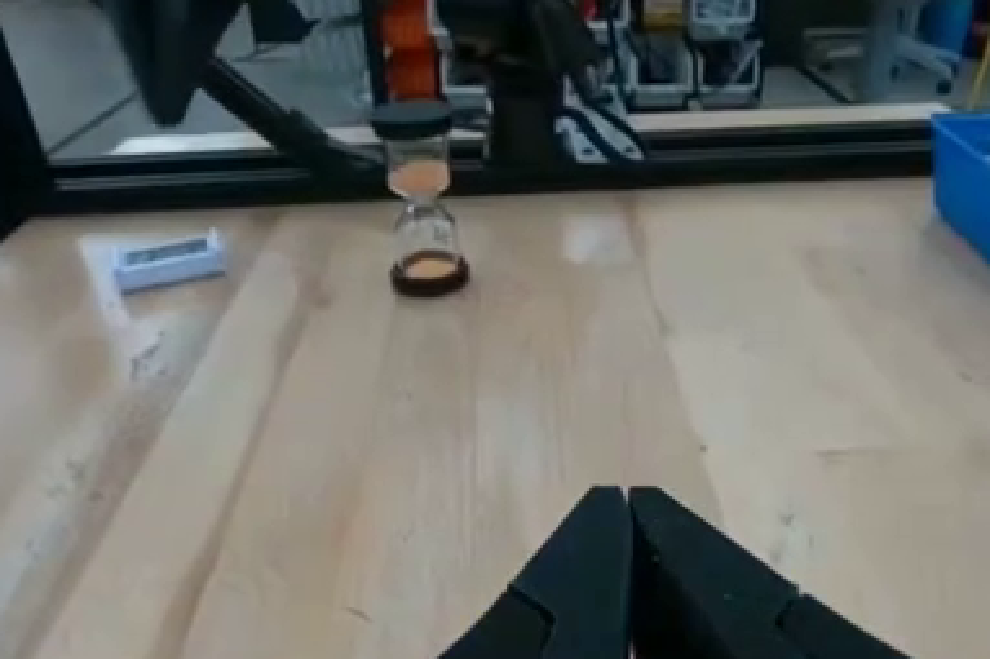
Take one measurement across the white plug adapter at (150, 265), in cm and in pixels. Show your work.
True size: about 6.5 cm
Opposite edges: (111, 273), (223, 253)
Apparent size = sqrt((223 - 111)^2 + (273 - 253)^2) = 114 px
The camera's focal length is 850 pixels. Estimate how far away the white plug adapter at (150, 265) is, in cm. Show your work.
Distance from the camera = focal length * true size / apparent size = 850 * 6.5 / 114 = 48.5 cm
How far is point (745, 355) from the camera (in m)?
0.414
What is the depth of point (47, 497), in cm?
34.1
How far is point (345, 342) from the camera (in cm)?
43.9
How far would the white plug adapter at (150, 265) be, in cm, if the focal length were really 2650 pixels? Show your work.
Distance from the camera = focal length * true size / apparent size = 2650 * 6.5 / 114 = 151.1 cm
